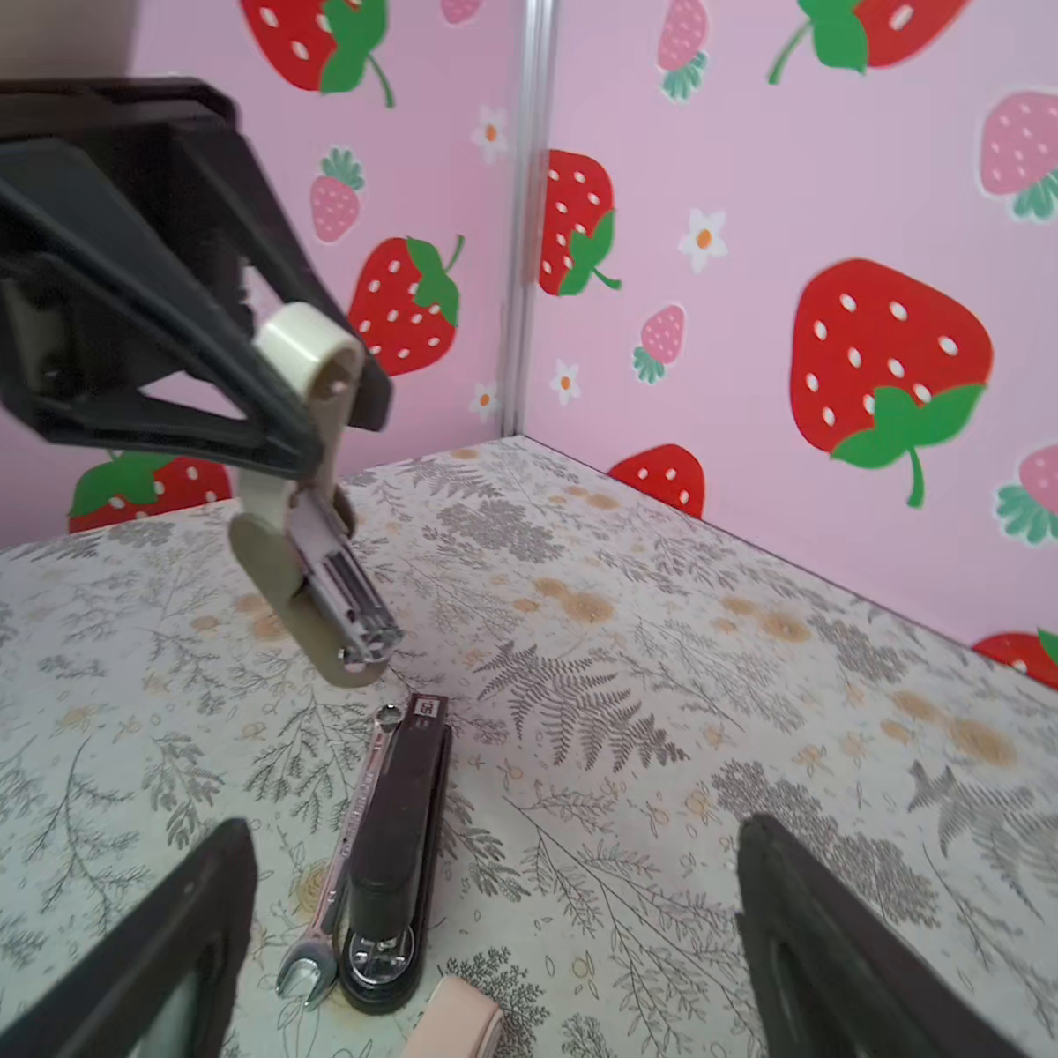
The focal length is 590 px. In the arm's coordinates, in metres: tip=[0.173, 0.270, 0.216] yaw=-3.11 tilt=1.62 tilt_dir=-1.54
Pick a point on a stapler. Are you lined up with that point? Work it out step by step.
Stapler: at (362, 960)
Going straight down, the gripper lands: below the picture
Gap right in the picture ≈ -0.042 m
Gap up in the picture ≈ 0.100 m
Picture right, in the arm's axes = (cos(yaw), sin(yaw)) = (cos(-3.11), sin(-3.11)) = (-1.000, -0.032)
Picture up, in the arm's axes = (-sin(yaw), cos(yaw)) = (0.032, -1.000)
Move = gap right × picture right + gap up × picture up = -0.042 × (-1.000, -0.032) + 0.100 × (0.032, -1.000) = (0.045, -0.099) m
Target = tip + move = (0.173, 0.270) + (0.045, -0.099) = (0.218, 0.171) m
Length of the move = √(0.045² + (-0.099)²) = 0.109 m
Lined up (within 0.02 m)? 0.109 ≥ 0.02, so no
